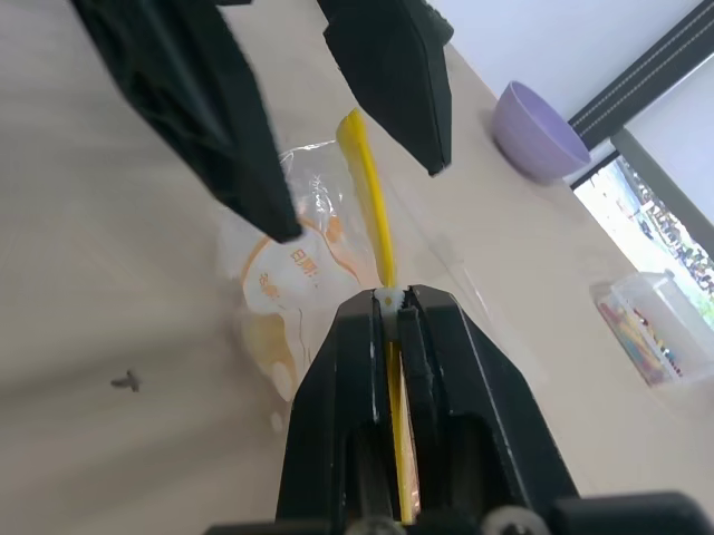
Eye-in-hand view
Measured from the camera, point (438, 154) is 11.9 cm away.
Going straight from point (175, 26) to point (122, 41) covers 1.1 cm.
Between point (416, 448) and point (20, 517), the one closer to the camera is point (416, 448).
